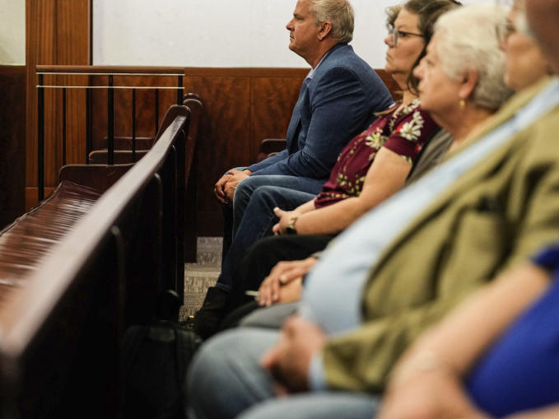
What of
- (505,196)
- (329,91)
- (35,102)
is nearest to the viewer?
(505,196)

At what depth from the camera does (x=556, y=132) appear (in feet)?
3.44

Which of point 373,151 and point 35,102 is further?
point 35,102

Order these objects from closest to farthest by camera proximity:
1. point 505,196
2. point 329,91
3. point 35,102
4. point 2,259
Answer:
1. point 505,196
2. point 2,259
3. point 329,91
4. point 35,102

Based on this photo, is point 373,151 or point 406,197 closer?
point 406,197

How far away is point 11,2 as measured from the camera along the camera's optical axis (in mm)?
5999

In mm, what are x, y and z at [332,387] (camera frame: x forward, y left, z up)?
(1102, -63, -214)

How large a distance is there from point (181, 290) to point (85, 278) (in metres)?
1.87

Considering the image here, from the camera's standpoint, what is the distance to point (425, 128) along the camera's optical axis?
2.37 m

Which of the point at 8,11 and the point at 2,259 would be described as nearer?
the point at 2,259

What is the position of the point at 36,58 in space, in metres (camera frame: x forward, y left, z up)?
(5.75, 1.53, 0.95)

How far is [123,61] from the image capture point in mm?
5930

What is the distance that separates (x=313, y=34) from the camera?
382cm

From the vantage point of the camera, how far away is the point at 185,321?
3.13 m

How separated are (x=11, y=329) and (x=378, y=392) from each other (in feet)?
1.47

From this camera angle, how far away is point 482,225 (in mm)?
1081

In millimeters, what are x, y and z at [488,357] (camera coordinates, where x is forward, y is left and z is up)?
(958, -218, -155)

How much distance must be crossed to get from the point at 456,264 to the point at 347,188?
1.55 meters

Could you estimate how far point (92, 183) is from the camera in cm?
410

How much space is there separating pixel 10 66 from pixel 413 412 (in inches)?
217

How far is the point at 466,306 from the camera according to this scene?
100 cm

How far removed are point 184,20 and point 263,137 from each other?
3.00ft

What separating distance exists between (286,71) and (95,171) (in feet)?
7.16
